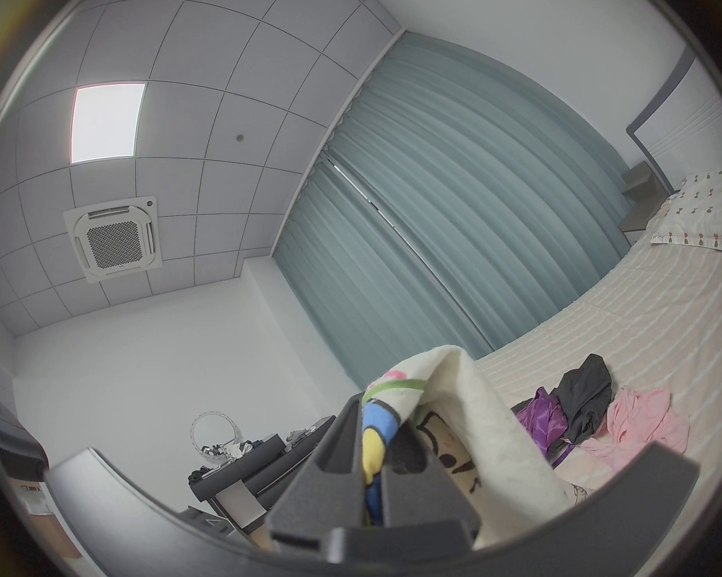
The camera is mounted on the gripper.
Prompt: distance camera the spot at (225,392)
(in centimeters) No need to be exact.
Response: The spot at (225,392) is at a depth of 188 centimeters.

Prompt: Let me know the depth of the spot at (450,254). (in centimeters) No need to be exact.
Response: The camera is separated from the spot at (450,254) by 145 centimeters.

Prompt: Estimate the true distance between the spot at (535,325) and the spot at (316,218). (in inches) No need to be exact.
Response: The 3D distance between the spot at (535,325) and the spot at (316,218) comes to 92 inches.

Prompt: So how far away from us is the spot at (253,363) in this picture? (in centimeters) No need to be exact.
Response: The spot at (253,363) is at a depth of 229 centimeters.

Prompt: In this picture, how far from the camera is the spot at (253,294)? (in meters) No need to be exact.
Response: The distance between the lens and the spot at (253,294) is 2.68 meters.

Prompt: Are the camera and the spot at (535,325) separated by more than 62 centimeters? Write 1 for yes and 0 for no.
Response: 1

